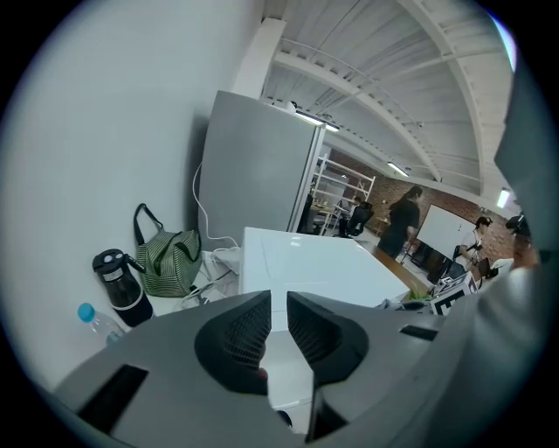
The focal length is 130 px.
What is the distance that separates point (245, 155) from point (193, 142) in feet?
0.863

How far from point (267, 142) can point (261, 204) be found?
307 mm

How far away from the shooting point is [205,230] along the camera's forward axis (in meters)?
0.607

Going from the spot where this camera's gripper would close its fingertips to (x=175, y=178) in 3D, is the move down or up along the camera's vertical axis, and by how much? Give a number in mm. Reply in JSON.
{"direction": "up", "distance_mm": 229}

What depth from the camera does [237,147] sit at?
1.779 feet

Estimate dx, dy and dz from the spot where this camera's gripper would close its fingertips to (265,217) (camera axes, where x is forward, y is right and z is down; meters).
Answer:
(0.581, -0.080, -0.071)

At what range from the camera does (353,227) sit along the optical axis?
109.65 inches

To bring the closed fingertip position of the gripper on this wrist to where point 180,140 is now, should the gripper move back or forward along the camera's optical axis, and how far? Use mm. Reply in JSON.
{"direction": "forward", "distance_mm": 285}

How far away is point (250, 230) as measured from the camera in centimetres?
37.7

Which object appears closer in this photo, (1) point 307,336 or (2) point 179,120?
(1) point 307,336

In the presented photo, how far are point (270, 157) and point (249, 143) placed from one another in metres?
0.119

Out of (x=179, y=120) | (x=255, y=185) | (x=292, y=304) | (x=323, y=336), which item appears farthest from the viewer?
(x=255, y=185)

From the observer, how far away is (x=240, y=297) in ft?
0.277

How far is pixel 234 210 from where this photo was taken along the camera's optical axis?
0.628 m

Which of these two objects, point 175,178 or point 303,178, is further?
point 303,178

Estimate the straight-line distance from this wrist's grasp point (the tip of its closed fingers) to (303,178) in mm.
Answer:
655

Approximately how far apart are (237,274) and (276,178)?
0.476 m

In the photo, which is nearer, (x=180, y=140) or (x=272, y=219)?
(x=180, y=140)

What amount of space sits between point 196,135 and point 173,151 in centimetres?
20.0

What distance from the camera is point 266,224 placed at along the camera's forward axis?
70.3 cm

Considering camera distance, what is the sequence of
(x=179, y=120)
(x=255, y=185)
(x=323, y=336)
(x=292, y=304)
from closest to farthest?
1. (x=323, y=336)
2. (x=292, y=304)
3. (x=179, y=120)
4. (x=255, y=185)

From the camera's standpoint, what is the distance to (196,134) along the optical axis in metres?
0.497

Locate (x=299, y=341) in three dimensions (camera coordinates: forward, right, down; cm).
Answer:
(8.1, 1.5, 9.4)

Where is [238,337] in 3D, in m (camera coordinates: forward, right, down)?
(0.060, -0.024, 0.068)

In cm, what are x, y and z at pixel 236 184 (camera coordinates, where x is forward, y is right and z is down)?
(59.5, -20.5, -17.3)

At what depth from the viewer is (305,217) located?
1666 mm

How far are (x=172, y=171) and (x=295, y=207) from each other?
61.0 centimetres
